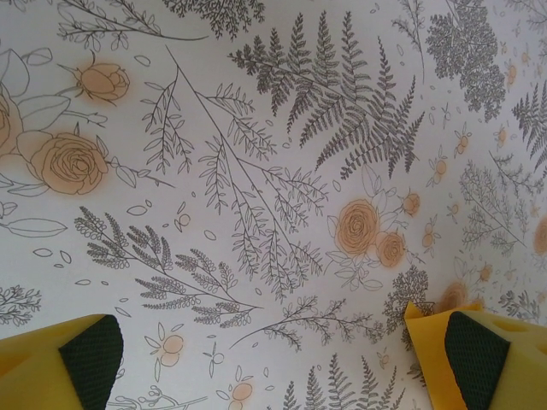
How much should the hand move in the plane perpendicular to the gripper's axis to point right at the paper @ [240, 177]?
A. right: 22 millimeters, then up: 5 millimeters
B. left: 22 millimeters, then up: 5 millimeters
Answer: B
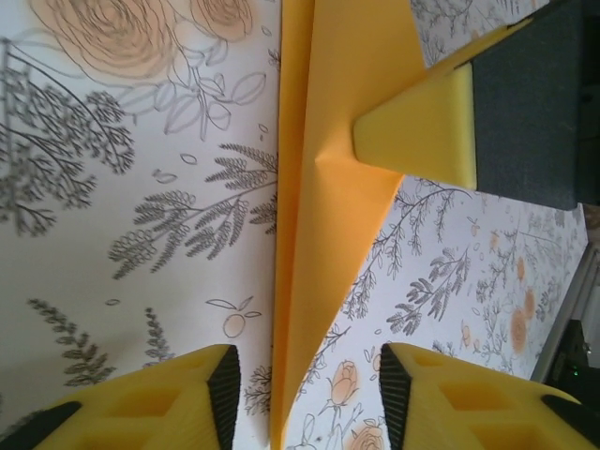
How much should the hand move in the plane perpendicular to the gripper's axis to point right at the creased orange paper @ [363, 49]?
A. right: 18 millimeters, then up: 72 millimeters
B. right: 18 millimeters, then down: 72 millimeters
Answer: A
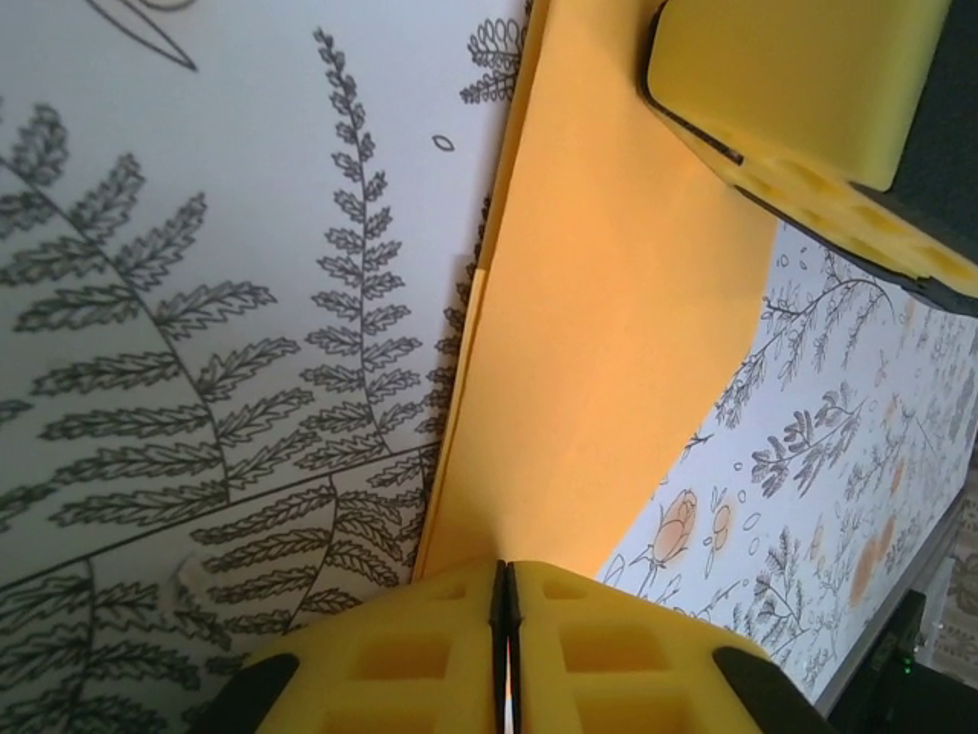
How much should the hand move in the plane perpendicular to the gripper's axis to point right at the orange paper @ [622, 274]?
A. right: 20 millimeters, then down: 41 millimeters
B. right: 20 millimeters, then up: 41 millimeters
C. left: 20 millimeters, then down: 41 millimeters
D. left: 20 millimeters, then up: 41 millimeters
Answer: B
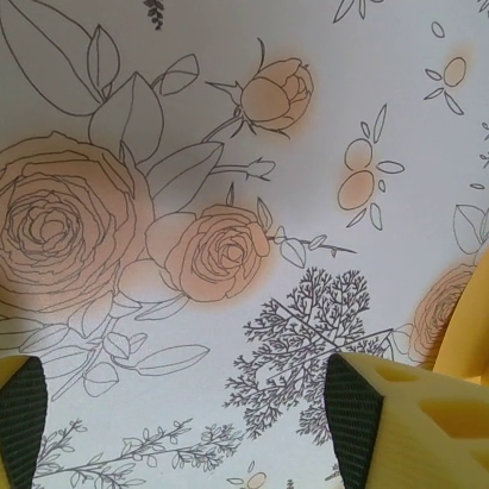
How much should the hand move in the plane perpendicular to the gripper's axis to point right at the paper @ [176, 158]?
A. left: 2 millimeters, then down: 37 millimeters
B. left: 2 millimeters, then up: 37 millimeters
Answer: B
